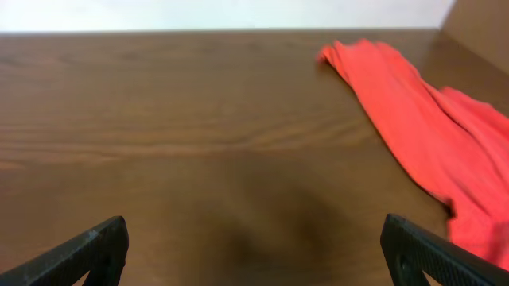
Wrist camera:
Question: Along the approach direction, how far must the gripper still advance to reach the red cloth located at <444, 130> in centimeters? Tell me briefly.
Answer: 25.3 cm more.

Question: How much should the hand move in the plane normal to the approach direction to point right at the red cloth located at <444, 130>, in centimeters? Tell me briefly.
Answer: The gripper should go 26.0 cm right and 5.9 cm down.

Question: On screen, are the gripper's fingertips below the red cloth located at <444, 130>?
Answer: Yes.

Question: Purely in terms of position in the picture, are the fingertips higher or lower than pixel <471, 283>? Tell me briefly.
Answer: The fingertips are higher in the picture.

